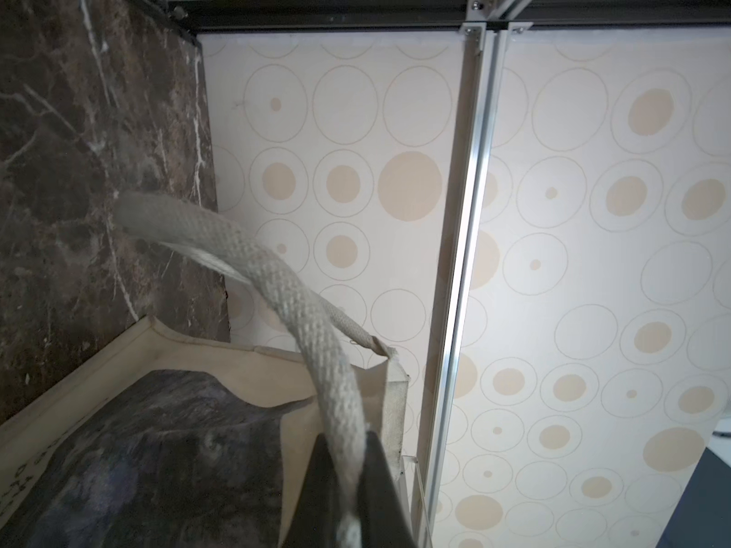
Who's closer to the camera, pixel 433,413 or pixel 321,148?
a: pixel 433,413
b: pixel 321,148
b: pixel 321,148
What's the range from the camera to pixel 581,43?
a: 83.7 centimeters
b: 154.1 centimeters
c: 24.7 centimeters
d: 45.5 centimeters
d: 45.5 centimeters
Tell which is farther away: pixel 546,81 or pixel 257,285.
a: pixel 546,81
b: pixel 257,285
a: pixel 546,81
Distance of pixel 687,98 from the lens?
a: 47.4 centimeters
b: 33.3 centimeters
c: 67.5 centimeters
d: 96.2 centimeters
a: 47.4 centimeters
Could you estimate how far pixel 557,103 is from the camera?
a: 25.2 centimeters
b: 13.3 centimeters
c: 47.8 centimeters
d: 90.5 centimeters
c: 47.8 centimeters
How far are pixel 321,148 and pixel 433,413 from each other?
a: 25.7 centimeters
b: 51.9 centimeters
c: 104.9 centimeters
b: 51.9 centimeters
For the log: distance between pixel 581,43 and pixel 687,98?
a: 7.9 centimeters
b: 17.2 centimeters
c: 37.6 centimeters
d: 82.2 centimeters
b: 17.2 centimeters
